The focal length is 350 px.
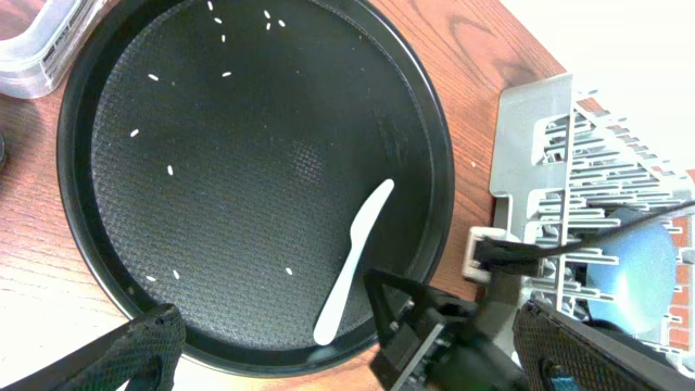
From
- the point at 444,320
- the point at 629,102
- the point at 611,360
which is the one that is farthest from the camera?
the point at 629,102

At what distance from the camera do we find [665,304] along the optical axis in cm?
53.9

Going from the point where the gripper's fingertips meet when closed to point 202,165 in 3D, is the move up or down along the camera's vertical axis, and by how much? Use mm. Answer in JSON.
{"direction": "up", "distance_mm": 58}

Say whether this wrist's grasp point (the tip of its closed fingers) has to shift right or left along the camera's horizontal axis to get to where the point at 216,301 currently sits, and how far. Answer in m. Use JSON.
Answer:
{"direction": "left", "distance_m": 0.104}

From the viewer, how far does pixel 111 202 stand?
0.797ft

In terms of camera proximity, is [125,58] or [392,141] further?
[392,141]

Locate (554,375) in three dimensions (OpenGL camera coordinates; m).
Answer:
(0.048, -0.042, -0.082)

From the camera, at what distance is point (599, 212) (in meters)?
0.52

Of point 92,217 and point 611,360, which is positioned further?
point 92,217

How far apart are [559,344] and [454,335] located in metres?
0.17

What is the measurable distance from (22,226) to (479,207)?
1.488 feet

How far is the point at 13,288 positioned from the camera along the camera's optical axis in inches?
8.48

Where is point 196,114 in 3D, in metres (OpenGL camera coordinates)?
(-0.122, 0.065, -0.277)

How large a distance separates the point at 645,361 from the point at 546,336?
0.070 ft

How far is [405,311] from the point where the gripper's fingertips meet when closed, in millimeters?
177

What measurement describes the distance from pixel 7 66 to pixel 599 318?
0.71 metres

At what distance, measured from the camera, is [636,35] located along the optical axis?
0.53 meters

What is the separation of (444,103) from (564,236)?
0.682 feet

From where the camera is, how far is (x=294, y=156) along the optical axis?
32.1 cm

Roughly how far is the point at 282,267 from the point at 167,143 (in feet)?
0.45

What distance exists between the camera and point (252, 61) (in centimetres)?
30.5

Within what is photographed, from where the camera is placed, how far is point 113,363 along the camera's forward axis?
68 millimetres

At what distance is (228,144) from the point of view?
0.29m

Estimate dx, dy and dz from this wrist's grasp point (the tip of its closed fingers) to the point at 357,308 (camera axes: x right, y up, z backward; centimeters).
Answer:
(0.8, -7.7, -25.2)

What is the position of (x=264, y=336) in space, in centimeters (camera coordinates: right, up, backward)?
(-7.2, -11.7, -29.6)

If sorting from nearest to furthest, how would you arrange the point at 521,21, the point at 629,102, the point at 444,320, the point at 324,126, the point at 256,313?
the point at 444,320 < the point at 256,313 < the point at 324,126 < the point at 521,21 < the point at 629,102

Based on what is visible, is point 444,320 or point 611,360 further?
point 444,320
